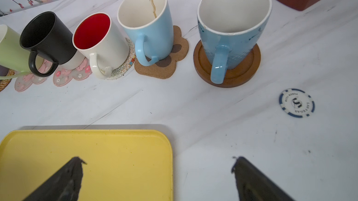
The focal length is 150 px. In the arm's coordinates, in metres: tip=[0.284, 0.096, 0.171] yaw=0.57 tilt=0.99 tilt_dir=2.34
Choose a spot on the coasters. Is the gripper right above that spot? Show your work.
Coasters: pixel (240, 73)
Going straight down, the gripper lands at: (186, 166)
Offset right in the picture ≈ 0.101 m
Offset up in the picture ≈ 0.123 m
Picture right, in the arm's axes = (cos(yaw), sin(yaw)) = (cos(0.57), sin(0.57)) = (0.842, 0.540)
Picture up, in the arm's axes = (-sin(yaw), cos(yaw)) = (-0.540, 0.842)
Move = offset right · picture right + offset up · picture up = 0.101 · (0.842, 0.540) + 0.123 · (-0.540, 0.842) = (0.019, 0.158) m
Target = tip + move = (0.284, 0.096) + (0.019, 0.158) = (0.303, 0.254) m
Length of the move = √(0.019² + 0.158²) = 0.159 m
Lined up (within 0.02 m)? 0.159 ≥ 0.02, so no
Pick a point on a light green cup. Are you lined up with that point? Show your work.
Light green cup: pixel (5, 49)
Going straight down, the gripper lands at: (186, 166)
Offset right in the picture ≈ -0.368 m
Offset up in the picture ≈ 0.218 m
Picture right, in the arm's axes = (cos(yaw), sin(yaw)) = (cos(0.57), sin(0.57)) = (0.842, 0.540)
Picture up, in the arm's axes = (-sin(yaw), cos(yaw)) = (-0.540, 0.842)
Move = offset right · picture right + offset up · picture up = -0.368 · (0.842, 0.540) + 0.218 · (-0.540, 0.842) = (-0.428, -0.015) m
Target = tip + move = (0.284, 0.096) + (-0.428, -0.015) = (-0.144, 0.081) m
Length of the move = √((-0.428)² + (-0.015)²) = 0.428 m
Lined up (within 0.02 m)? 0.428 ≥ 0.02, so no
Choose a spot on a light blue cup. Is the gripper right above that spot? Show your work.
Light blue cup: pixel (233, 43)
Going straight down, the gripper lands at: (186, 166)
Offset right in the picture ≈ 0.079 m
Offset up in the picture ≈ 0.118 m
Picture right, in the arm's axes = (cos(yaw), sin(yaw)) = (cos(0.57), sin(0.57)) = (0.842, 0.540)
Picture up, in the arm's axes = (-sin(yaw), cos(yaw)) = (-0.540, 0.842)
Move = offset right · picture right + offset up · picture up = 0.079 · (0.842, 0.540) + 0.118 · (-0.540, 0.842) = (0.003, 0.142) m
Target = tip + move = (0.284, 0.096) + (0.003, 0.142) = (0.287, 0.238) m
Length of the move = √(0.003² + 0.142²) = 0.142 m
Lined up (within 0.02 m)? 0.142 ≥ 0.02, so no
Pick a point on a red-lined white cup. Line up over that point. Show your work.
Red-lined white cup: pixel (105, 45)
Going straight down, the gripper lands at: (186, 166)
Offset right in the picture ≈ -0.115 m
Offset up in the picture ≈ 0.180 m
Picture right, in the arm's axes = (cos(yaw), sin(yaw)) = (cos(0.57), sin(0.57)) = (0.842, 0.540)
Picture up, in the arm's axes = (-sin(yaw), cos(yaw)) = (-0.540, 0.842)
Move = offset right · picture right + offset up · picture up = -0.115 · (0.842, 0.540) + 0.180 · (-0.540, 0.842) = (-0.194, 0.089) m
Target = tip + move = (0.284, 0.096) + (-0.194, 0.089) = (0.090, 0.185) m
Length of the move = √((-0.194)² + 0.089²) = 0.213 m
Lined up to begin with (within 0.02 m)? 0.213 ≥ 0.02, so no
